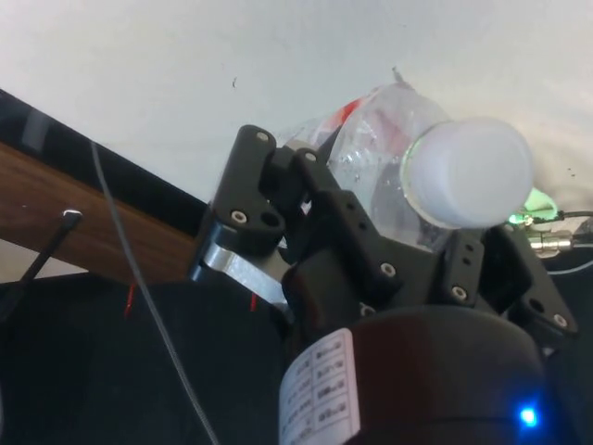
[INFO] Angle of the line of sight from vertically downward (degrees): 70 degrees
